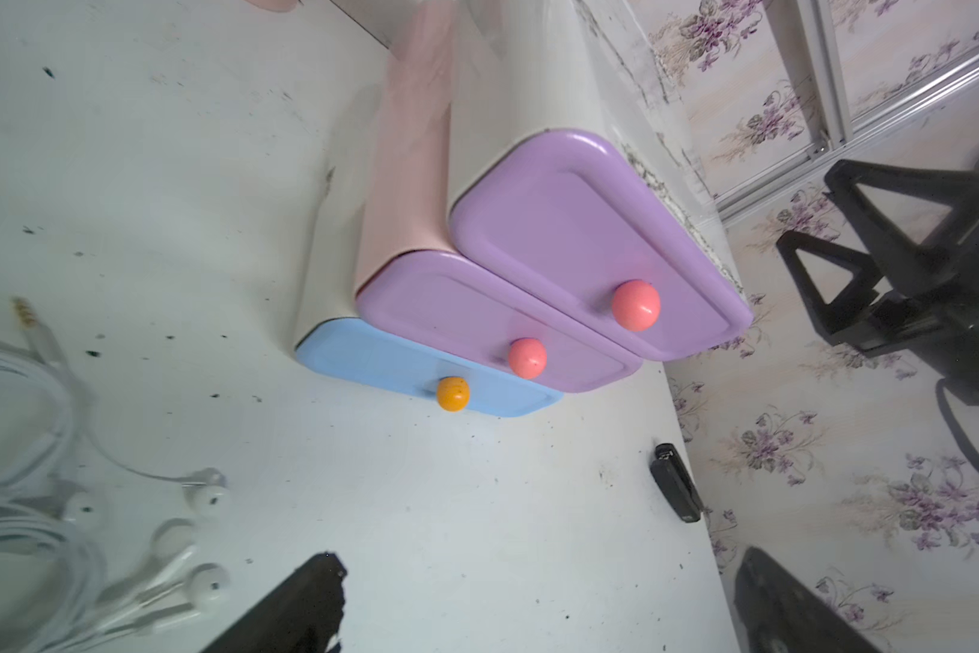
0.012 meters: is the drawer knob located at column 637, row 298 wider than that? (Y/N) Y
Estimate how far from the lens the purple drawer located at column 433, row 298 is. 0.197 meters
